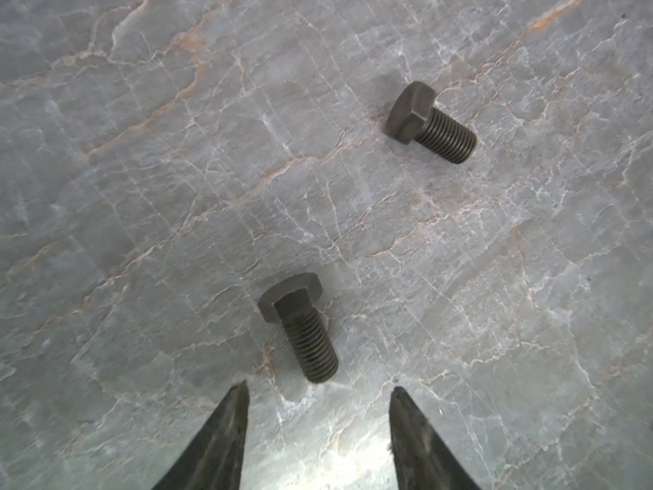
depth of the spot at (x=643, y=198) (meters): 0.162
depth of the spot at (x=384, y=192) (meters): 0.137
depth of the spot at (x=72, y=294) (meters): 0.112
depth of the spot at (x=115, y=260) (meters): 0.115
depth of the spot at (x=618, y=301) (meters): 0.155
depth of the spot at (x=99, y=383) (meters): 0.111
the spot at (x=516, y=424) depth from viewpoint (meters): 0.140
